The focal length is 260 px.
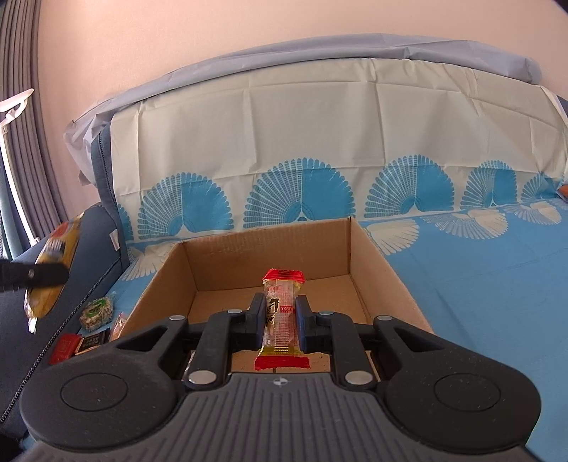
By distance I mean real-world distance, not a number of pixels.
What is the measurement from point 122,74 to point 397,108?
869 millimetres

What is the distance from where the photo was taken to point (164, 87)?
1.874 ft

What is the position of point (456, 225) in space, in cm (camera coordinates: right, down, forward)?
(43.8, -3.2, 55.9)

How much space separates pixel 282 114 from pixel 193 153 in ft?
0.771

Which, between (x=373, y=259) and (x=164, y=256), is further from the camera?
(x=164, y=256)

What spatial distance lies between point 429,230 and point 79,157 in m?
1.016

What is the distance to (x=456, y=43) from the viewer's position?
1.793 feet

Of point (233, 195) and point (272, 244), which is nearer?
point (272, 244)

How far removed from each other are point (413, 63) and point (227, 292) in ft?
2.407

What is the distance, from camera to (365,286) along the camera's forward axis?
1.145ft

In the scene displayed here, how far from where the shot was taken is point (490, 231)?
1.651ft

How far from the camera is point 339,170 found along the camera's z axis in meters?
0.613

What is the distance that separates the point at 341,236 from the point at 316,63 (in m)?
0.464

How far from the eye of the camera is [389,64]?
54.8cm

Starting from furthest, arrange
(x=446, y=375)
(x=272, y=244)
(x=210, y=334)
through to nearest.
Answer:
(x=272, y=244), (x=210, y=334), (x=446, y=375)

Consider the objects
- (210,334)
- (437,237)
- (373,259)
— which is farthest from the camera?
(437,237)

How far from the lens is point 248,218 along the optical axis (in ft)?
2.097

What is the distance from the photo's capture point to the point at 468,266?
0.421 metres

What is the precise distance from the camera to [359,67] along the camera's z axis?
55.4cm

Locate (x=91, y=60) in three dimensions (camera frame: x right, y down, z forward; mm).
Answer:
(-695, -651, 614)

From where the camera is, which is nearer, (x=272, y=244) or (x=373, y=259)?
(x=373, y=259)

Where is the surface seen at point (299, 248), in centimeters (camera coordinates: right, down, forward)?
(2.9, 1.6, 40.8)
